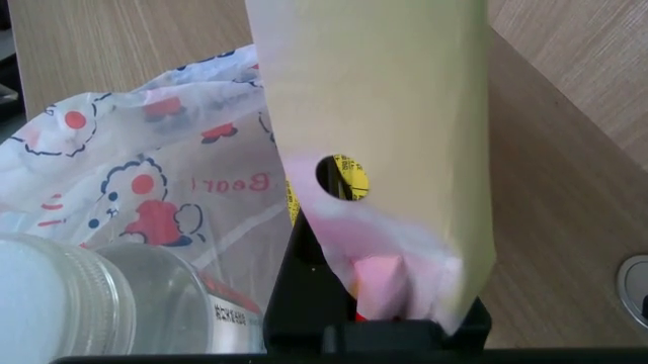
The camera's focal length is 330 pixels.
Check if the surface at column 561, row 114 is closer to camera than the surface at column 565, row 274. no
Check if the surface at column 606, row 162 is closer to camera than the surface at column 637, row 15. no
Check if the surface at column 611, row 260 is closer to camera than the surface at column 507, row 60. yes
distance the surface at column 556, row 270 and the surface at column 561, row 114
(Unit: millimetres) Somewhere around 138 millimetres.
